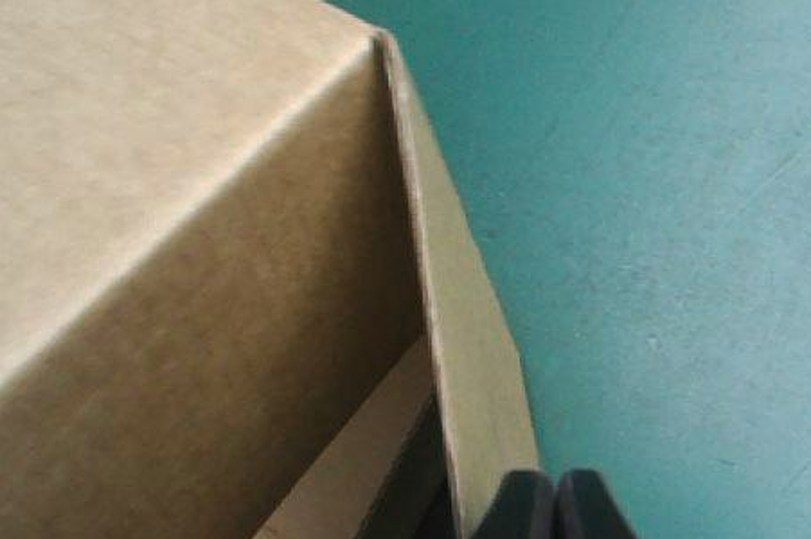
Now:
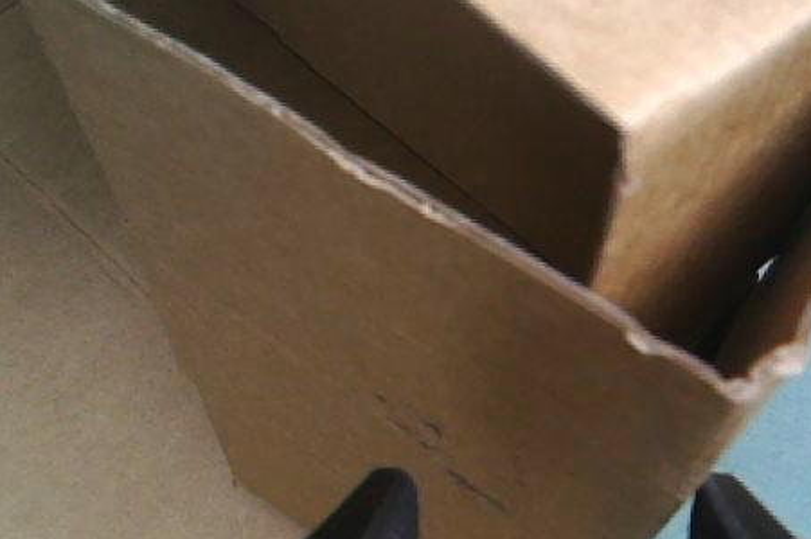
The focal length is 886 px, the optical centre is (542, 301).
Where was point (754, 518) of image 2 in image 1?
on the gripper
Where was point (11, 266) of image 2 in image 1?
out of view
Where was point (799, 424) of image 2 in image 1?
[614, 367]
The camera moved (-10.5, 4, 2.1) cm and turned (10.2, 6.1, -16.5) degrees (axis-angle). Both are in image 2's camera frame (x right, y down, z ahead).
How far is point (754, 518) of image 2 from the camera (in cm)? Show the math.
Same point in image 1: it moves with the camera, so can't triangulate
Estimated depth ≈ 10.4 cm
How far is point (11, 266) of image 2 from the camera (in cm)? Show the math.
Same point in image 1: out of view, so can't triangulate
Estimated depth ≈ 29.4 cm
